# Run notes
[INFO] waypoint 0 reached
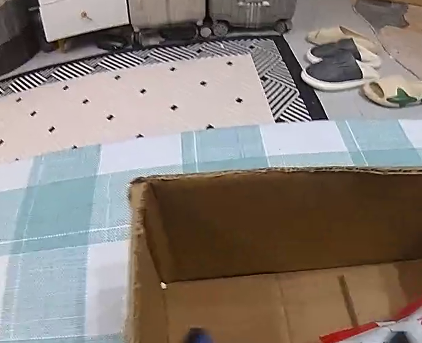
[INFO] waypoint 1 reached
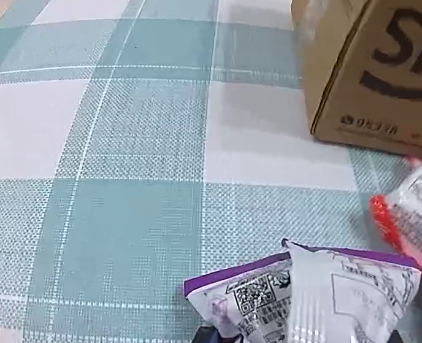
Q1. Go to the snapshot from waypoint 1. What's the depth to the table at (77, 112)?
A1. 24.0 cm

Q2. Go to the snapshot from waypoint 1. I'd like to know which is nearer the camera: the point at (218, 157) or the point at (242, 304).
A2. The point at (242, 304)

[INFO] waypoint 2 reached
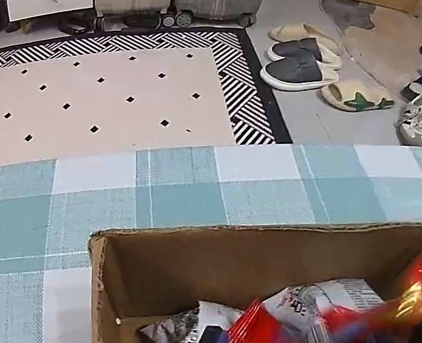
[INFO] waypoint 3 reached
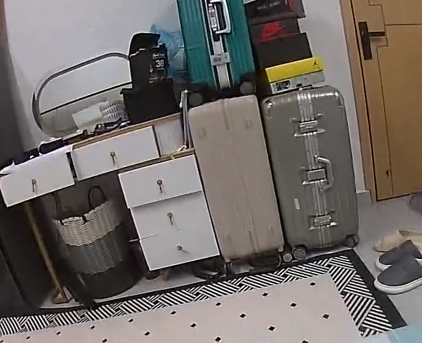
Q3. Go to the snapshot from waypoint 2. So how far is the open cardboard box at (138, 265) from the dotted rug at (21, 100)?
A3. 134.8 cm

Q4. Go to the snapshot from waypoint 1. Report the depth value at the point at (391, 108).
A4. 20.1 cm

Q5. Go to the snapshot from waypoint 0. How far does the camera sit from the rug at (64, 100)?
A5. 148.8 cm

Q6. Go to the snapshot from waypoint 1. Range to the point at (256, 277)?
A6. 11.1 cm

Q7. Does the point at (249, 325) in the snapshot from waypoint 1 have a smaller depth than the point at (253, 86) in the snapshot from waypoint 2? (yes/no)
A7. Yes

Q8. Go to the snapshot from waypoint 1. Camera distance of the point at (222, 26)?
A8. 31.8 cm

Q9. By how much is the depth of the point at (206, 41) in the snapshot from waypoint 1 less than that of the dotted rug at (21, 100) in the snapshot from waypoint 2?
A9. 102.3 cm

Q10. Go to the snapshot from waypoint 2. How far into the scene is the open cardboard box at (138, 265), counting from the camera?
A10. 22.4 cm

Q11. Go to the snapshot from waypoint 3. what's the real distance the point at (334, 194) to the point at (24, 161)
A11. 173.1 cm

